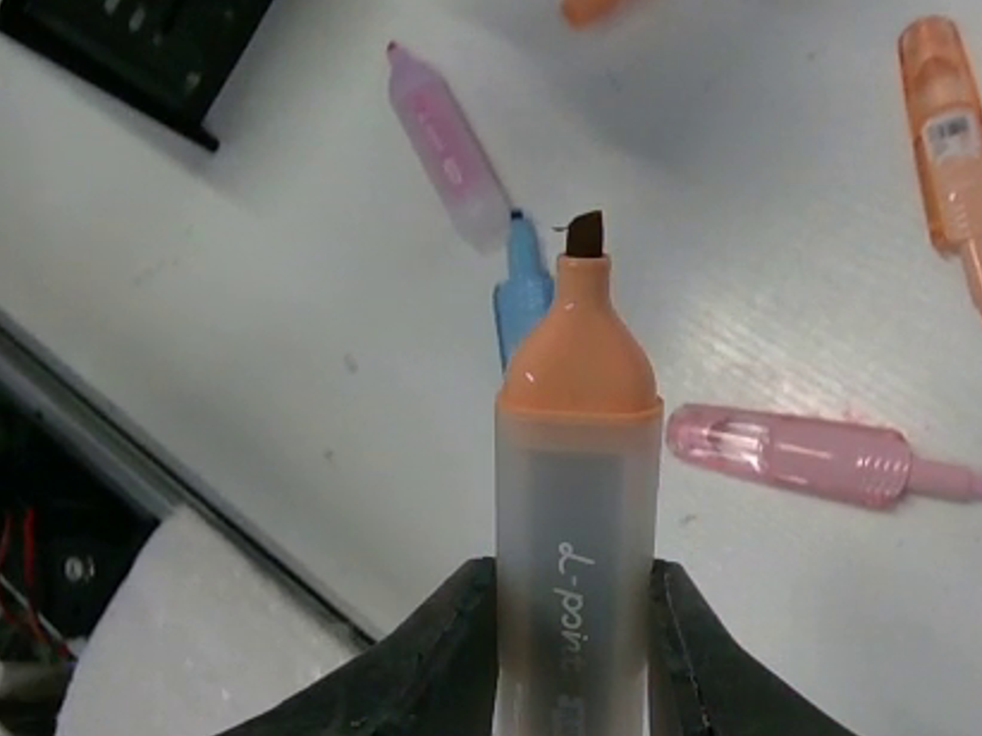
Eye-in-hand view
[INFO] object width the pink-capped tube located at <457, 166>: 0.024 meters
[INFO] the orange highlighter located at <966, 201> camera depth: 0.313 meters
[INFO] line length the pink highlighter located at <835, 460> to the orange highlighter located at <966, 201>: 0.097 meters
